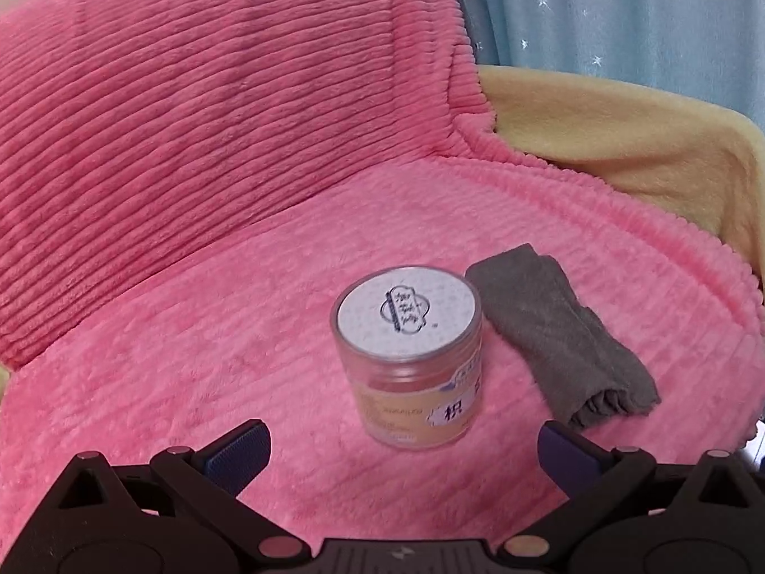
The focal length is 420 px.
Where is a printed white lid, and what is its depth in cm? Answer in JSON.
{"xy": [406, 311], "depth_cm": 22.9}
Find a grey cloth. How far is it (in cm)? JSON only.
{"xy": [589, 379], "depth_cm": 21.9}
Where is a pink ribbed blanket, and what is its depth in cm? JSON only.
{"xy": [188, 149], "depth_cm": 41.0}
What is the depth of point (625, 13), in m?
0.461
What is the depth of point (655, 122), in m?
0.417
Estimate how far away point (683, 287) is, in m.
0.338
